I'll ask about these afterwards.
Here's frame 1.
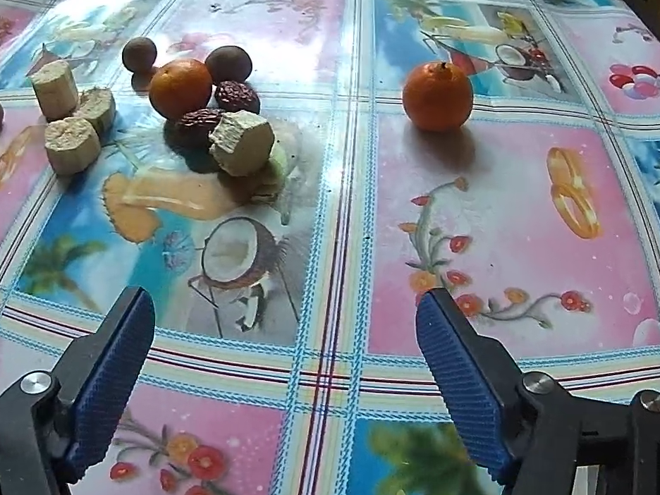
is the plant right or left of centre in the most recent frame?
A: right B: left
B

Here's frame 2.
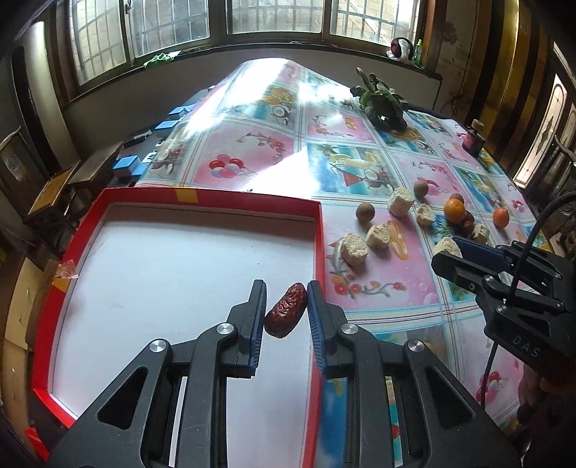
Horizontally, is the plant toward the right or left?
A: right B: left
A

